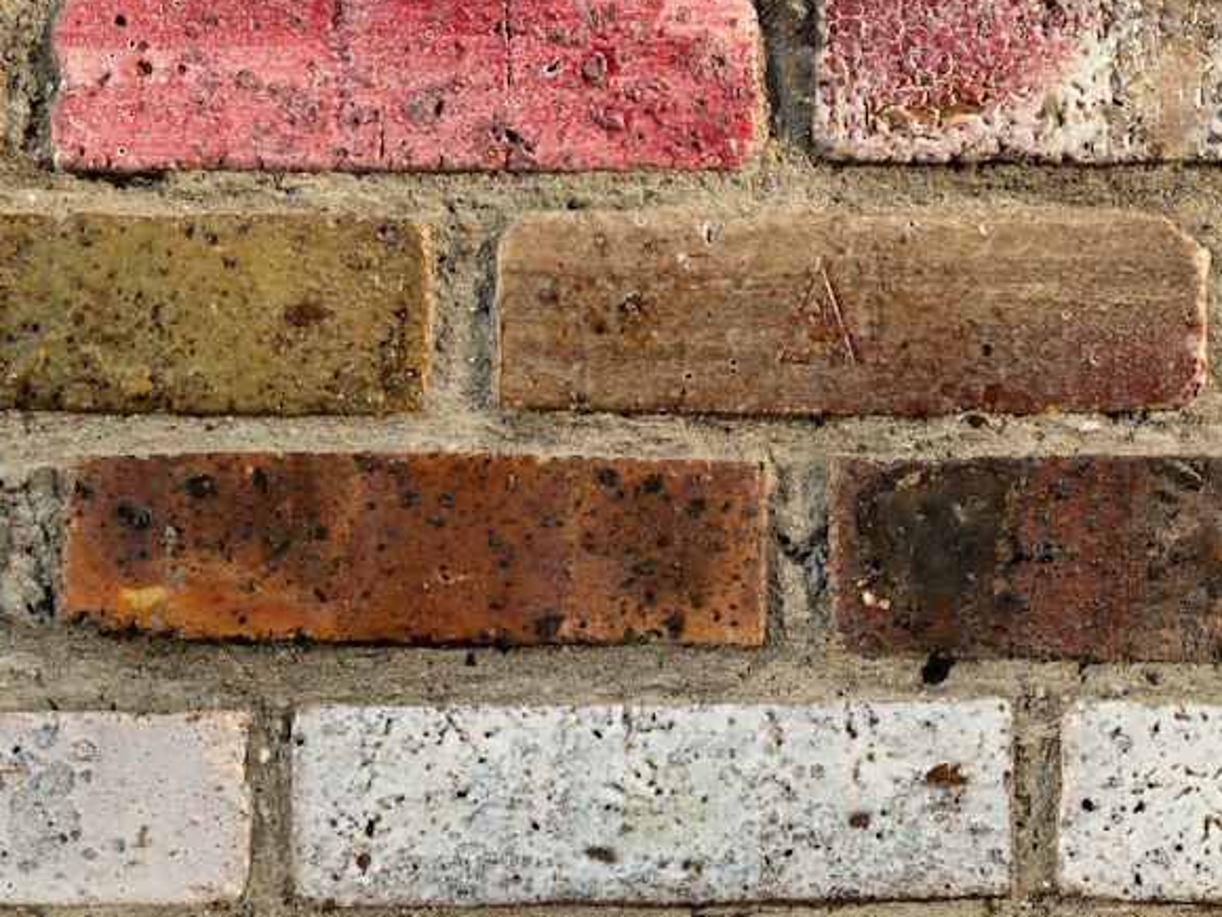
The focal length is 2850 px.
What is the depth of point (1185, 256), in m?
0.860
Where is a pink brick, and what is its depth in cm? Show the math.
Pixel: (409, 72)
Edges: (62, 72), (757, 72)
Size in pixels = 757 - 62 = 695 px
Real size ≈ 20.9 cm
Depth = focal length * real size / size in pixels = 2850 * 20.9 / 695 = 85.7 cm
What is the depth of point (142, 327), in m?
0.857
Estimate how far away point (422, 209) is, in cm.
85.9
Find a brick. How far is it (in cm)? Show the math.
Pixel: (652, 806)
Edges: (300, 806), (1006, 800)
Size in pixels = sqrt((1006 - 300)^2 + (806 - 800)^2) = 706 px
Real size ≈ 21.3 cm
Depth = focal length * real size / size in pixels = 2850 * 21.3 / 706 = 86.0 cm
